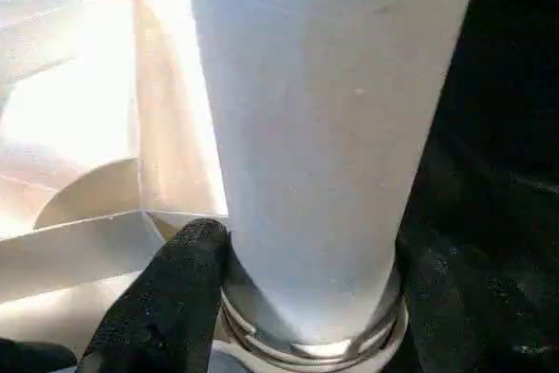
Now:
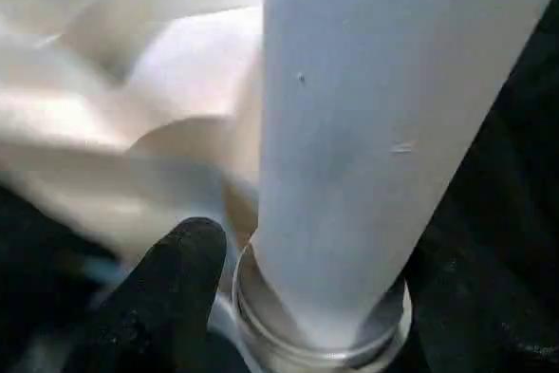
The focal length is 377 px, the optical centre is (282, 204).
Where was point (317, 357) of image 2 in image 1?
moved
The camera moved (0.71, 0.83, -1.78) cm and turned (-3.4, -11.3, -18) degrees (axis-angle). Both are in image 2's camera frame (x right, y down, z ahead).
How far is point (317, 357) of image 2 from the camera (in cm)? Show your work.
In image 1: it moved, so can't triangulate
Estimated depth ~ 9.2 cm
